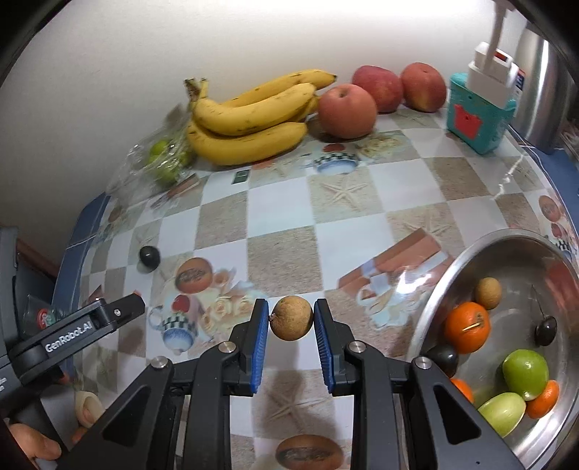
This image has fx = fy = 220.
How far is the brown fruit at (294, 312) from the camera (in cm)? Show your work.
Actual size ≈ 2.7 cm
Endpoints: (281, 339), (302, 297)
Size in pixels = sqrt((302 - 281)^2 + (339 - 297)^2) = 47 px
Distance = focal length * actual size / size in pixels = 220 * 2.7 / 47 = 12.6 cm
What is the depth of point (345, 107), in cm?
20.2
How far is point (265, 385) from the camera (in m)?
0.151
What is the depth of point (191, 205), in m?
0.264
